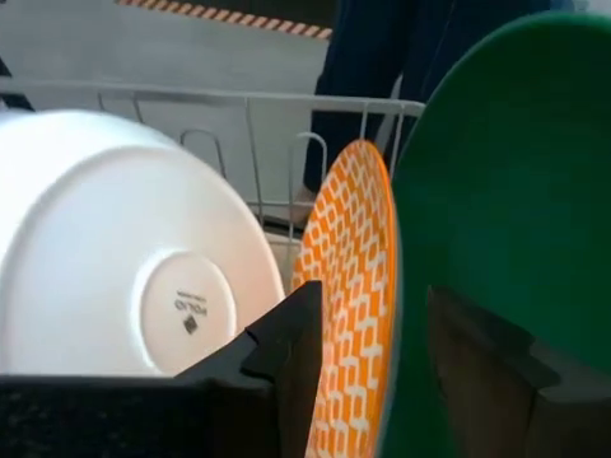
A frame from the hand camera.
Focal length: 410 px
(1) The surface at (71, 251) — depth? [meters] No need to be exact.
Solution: ~0.19 m
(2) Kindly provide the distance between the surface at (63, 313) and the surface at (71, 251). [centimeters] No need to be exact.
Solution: ~3 cm
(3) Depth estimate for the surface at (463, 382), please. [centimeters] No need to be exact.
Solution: ~8 cm
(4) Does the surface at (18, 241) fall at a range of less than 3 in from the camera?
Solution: no
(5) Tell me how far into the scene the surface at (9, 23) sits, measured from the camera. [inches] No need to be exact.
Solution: ~77 in
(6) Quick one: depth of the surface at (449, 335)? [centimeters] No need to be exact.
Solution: ~9 cm
